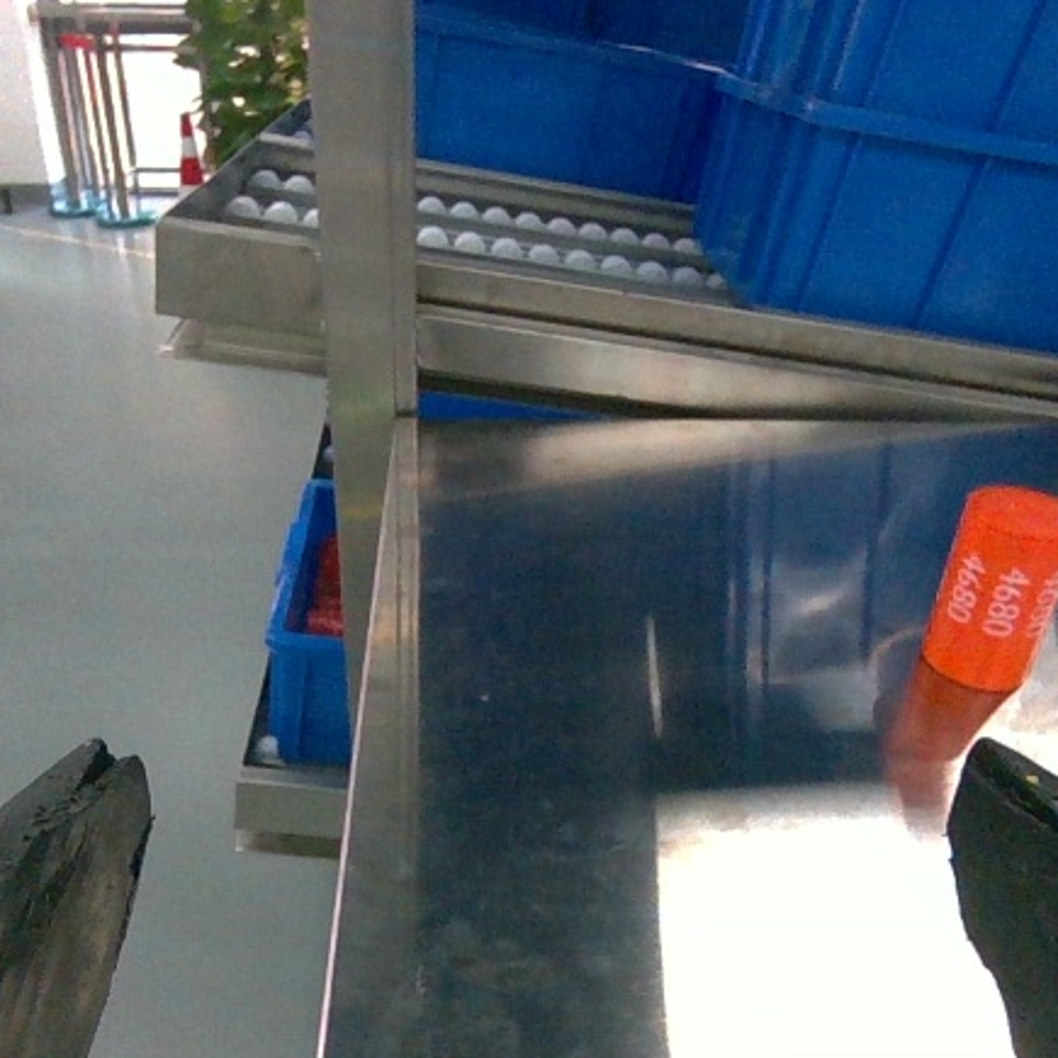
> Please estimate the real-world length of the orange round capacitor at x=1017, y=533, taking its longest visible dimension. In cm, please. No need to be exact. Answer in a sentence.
The physical length of the orange round capacitor at x=1017, y=533 comes to roughly 9 cm.
